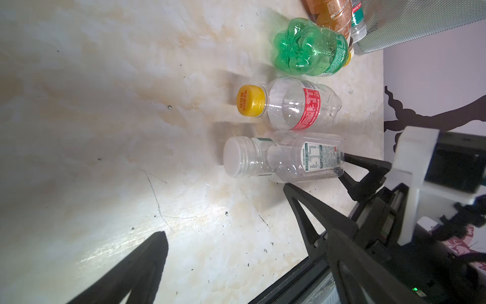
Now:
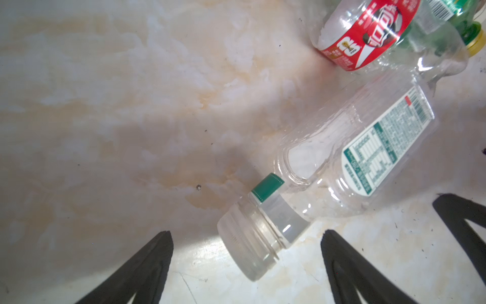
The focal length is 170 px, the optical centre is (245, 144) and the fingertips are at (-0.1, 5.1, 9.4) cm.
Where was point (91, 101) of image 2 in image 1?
[80, 0]
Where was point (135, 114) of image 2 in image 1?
[121, 28]
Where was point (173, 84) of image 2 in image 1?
[158, 18]
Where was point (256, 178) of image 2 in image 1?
[214, 114]
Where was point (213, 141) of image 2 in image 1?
[185, 75]
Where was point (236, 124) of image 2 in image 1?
[204, 69]
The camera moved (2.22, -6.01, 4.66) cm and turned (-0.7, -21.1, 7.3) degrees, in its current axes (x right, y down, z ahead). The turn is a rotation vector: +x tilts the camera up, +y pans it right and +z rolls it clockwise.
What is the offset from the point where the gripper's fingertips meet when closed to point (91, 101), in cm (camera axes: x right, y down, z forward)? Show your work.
Same point in image 1: (80, 0)
Lens distortion: small
Corrected for the turn = (80, 0) rotated by (0.7, 21.1, -7.3) degrees = (160, 44)
Disparity in x = 160 - 91 = 69 px
Pixels from centre = 160 - 245 = -85 px
Depth = (focal length * move right - pixels from centre * move ahead) / disparity = (170 * 2.22 - (-85) * 4.66) / 69 = (377.4 - (-396.1)) / 69 = 773.5 / 69 = 11.2 cm
Right of the camera = (x - centre x) * depth / focal length = (91 - 245) * 11.2 / 170 = -10.1 cm
Down from the camera = (y - centre y) * depth / focal length = (101 - 144) * 11.2 / 170 = -2.8 cm
From the fingertips = (right, down, depth) - fingertips = (-10.1, -2.8, 11.2) - (-0.1, 5.1, 9.4) = (-10.0, -7.9, 1.8) cm
Is that point where the fingertips would close? no
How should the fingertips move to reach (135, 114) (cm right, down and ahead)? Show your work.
Same point in image 1: (121, 28)
Lens distortion: small, but non-square pixels can throw off triangulation
Depth by eye: about 11.9 cm
Right of the camera = (x - centre x) * depth / focal length = (135 - 245) * 11.9 / 170 = -7.7 cm
Down from the camera = (y - centre y) * depth / focal length = (114 - 144) * 11.9 / 170 = -2.1 cm
From the fingertips = (right, down, depth) - fingertips = (-7.7, -2.1, 11.9) - (-0.1, 5.1, 9.4) = (-7.6, -7.2, 2.5) cm
Is that point where the fingertips would close? no
